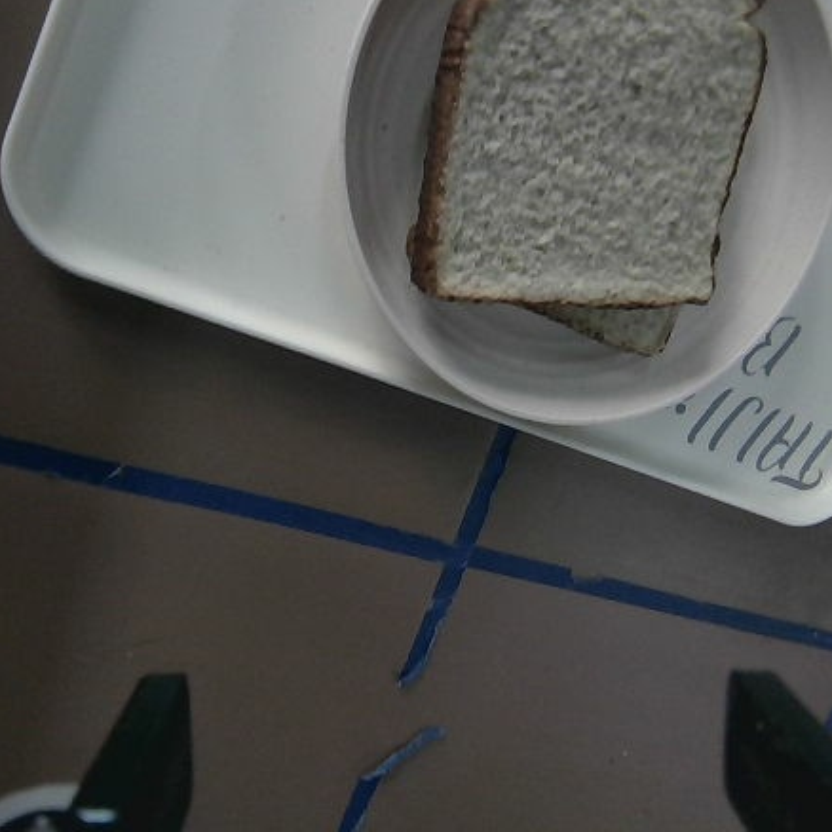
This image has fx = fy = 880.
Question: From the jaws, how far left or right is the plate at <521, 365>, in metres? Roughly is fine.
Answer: right 0.04 metres

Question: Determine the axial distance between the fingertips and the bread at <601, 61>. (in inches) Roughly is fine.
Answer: ~5 inches

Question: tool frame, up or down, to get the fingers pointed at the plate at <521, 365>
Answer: up

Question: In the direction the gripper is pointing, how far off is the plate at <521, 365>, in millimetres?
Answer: ~185 millimetres

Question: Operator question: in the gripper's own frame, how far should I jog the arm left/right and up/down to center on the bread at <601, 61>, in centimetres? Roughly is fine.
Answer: right 5 centimetres and up 14 centimetres

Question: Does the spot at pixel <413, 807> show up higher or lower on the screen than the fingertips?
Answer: lower

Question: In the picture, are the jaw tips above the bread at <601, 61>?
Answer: no

